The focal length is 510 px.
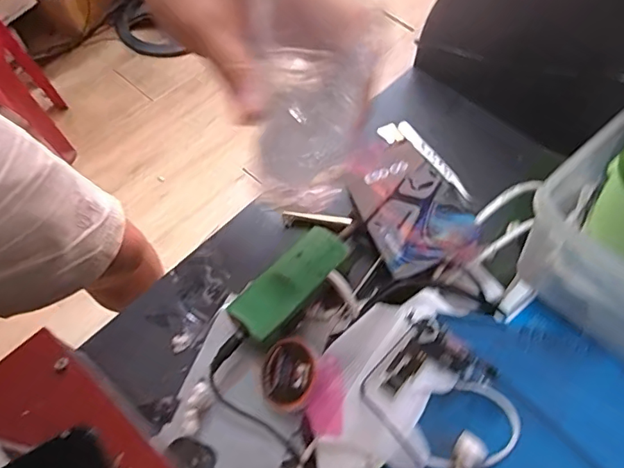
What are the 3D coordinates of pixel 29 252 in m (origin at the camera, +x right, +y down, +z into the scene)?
(-0.310, 0.020, 0.588)

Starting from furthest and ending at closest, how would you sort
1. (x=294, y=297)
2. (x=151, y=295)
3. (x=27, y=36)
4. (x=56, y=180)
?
1. (x=27, y=36)
2. (x=56, y=180)
3. (x=151, y=295)
4. (x=294, y=297)

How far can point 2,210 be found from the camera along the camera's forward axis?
554mm

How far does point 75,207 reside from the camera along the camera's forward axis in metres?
0.623

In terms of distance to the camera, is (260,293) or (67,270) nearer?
(260,293)

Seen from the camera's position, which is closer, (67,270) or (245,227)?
(245,227)

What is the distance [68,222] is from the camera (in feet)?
2.015

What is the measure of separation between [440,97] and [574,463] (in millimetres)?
360

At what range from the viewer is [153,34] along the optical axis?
1.684 meters

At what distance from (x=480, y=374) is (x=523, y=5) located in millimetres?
309

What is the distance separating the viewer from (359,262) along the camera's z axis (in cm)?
43.4

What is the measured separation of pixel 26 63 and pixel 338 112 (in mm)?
1453

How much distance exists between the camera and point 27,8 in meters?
1.566

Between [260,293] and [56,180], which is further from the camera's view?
[56,180]

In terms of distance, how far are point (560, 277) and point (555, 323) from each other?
0.032m

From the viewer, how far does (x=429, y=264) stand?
1.232ft

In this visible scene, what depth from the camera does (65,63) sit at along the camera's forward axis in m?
1.646

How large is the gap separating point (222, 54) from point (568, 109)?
0.331 meters

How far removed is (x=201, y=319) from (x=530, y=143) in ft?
1.133

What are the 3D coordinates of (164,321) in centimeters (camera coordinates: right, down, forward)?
(-11.3, 6.8, 40.5)

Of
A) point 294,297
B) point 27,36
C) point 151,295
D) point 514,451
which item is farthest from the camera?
point 27,36

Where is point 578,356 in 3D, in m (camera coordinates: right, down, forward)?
(0.168, 0.078, 0.309)

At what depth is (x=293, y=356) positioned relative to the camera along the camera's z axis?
359 millimetres
